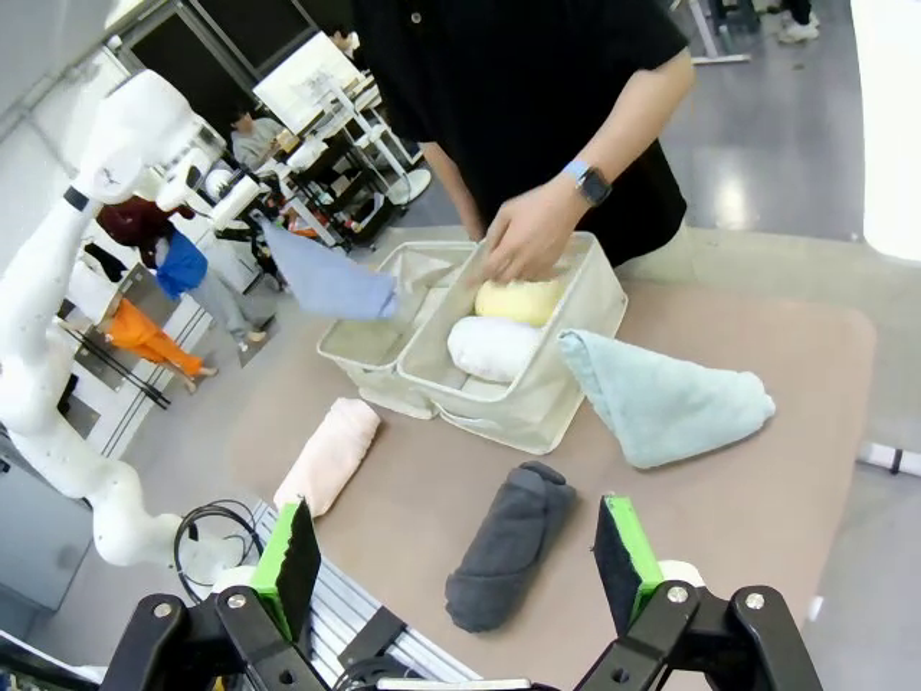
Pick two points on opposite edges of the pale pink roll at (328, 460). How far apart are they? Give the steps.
Actual size: about 9.3 cm
Opposite edges: (305, 446), (353, 476)
Size in the image = sqrt((353 - 305)^2 + (476 - 446)^2) = 57 px
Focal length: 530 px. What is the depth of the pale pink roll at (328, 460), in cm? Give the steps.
Distance from the camera = focal length * actual size / size in the image = 530 * 9.3 / 57 = 86.5 cm
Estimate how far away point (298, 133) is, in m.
3.086
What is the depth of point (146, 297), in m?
3.690
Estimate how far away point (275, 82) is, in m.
2.901
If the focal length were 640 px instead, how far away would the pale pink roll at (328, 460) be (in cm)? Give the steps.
Distance from the camera = focal length * actual size / size in the image = 640 * 9.3 / 57 = 104.4 cm
